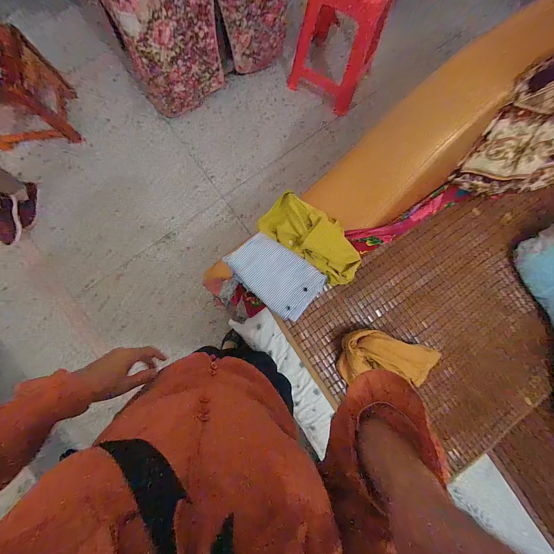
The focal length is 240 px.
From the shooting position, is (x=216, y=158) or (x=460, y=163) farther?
(x=216, y=158)

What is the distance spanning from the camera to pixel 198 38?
3.231ft

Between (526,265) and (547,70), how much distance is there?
616 millimetres

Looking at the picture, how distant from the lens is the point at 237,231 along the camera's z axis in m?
1.212

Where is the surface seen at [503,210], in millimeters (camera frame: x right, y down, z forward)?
(771, -227, 808)

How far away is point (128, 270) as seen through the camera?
3.918 ft

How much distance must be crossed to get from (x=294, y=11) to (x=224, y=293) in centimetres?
134.3

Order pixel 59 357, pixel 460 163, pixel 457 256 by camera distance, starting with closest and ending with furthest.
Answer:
pixel 460 163 → pixel 457 256 → pixel 59 357

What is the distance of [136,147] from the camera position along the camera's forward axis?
4.168ft

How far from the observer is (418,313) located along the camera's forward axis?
2.582ft

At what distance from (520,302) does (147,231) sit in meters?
1.574

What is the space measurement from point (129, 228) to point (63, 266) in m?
0.370

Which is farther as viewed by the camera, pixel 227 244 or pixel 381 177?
pixel 227 244

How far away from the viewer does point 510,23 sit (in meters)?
0.553

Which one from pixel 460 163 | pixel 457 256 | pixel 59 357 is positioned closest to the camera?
pixel 460 163

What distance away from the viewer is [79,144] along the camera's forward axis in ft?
3.941

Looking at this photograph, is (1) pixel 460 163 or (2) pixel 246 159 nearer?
(1) pixel 460 163

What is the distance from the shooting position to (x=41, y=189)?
1175mm

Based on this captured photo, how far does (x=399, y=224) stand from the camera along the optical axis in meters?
0.779

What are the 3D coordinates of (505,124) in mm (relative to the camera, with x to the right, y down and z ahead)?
(600, -400, 622)

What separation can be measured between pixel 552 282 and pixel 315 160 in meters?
1.081

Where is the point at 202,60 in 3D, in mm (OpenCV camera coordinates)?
(-335, -978, 1070)

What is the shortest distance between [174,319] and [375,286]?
941 mm
